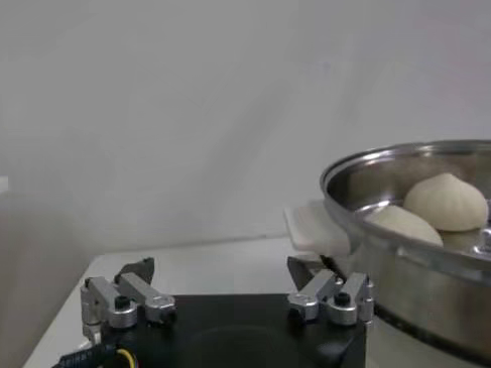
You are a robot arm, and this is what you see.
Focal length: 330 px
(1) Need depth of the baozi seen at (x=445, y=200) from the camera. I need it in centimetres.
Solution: 34.5 cm
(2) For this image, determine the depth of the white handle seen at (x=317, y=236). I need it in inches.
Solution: 11.0 in
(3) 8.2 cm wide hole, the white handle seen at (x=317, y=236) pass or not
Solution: yep
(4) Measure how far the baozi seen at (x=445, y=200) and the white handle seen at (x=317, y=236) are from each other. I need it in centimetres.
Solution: 17.4 cm
